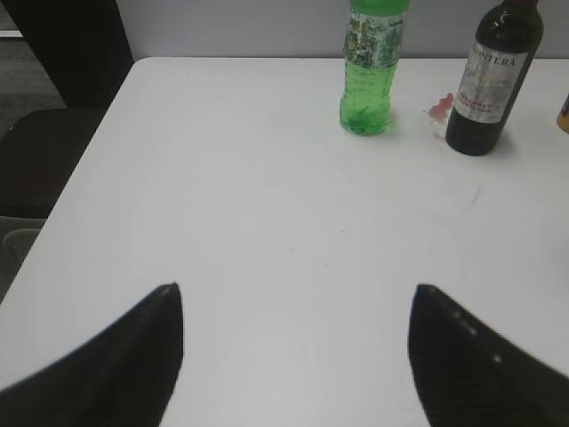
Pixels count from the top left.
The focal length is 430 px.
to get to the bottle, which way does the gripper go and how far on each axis 7.6 inches to the right; 1.2 inches up; 13.4 inches forward
